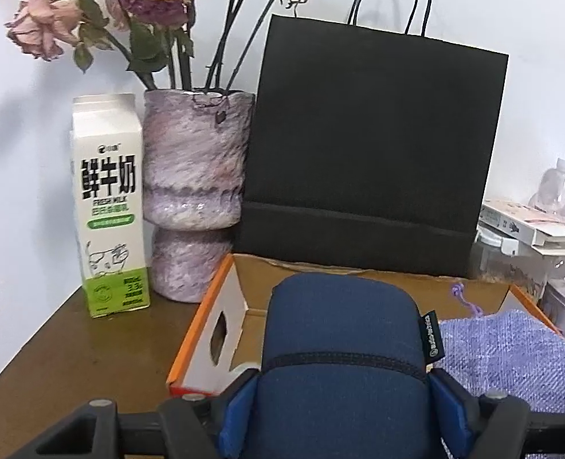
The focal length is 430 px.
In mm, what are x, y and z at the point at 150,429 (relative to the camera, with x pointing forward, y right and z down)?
(92, -33, 47)

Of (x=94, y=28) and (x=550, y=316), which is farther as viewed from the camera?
(x=550, y=316)

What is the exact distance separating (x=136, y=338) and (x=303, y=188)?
0.23 metres

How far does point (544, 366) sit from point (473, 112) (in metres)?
0.30

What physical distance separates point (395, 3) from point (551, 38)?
221mm

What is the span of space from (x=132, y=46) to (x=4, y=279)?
48.6cm

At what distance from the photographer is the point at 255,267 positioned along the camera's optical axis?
1.493ft

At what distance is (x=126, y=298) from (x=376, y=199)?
291 mm

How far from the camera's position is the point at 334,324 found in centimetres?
14.7

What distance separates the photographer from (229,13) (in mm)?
361

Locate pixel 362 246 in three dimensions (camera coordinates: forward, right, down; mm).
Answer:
(450, 85, 18)

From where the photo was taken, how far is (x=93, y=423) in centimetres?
8.4

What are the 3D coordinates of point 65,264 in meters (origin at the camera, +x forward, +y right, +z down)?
(0.612, -0.344, 0.047)

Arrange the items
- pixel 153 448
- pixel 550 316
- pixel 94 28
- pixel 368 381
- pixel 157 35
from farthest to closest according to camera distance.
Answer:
pixel 550 316 → pixel 157 35 → pixel 94 28 → pixel 368 381 → pixel 153 448

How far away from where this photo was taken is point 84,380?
1.103 feet

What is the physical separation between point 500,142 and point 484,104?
0.15 m

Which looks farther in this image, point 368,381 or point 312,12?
point 312,12

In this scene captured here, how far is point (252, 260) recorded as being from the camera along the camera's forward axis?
1.486ft

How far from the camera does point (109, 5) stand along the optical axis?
0.40 metres

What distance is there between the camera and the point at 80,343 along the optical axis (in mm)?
388

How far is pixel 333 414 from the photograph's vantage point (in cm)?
11.3

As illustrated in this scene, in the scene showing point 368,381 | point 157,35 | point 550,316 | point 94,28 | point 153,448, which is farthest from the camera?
point 550,316

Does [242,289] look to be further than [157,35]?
Yes
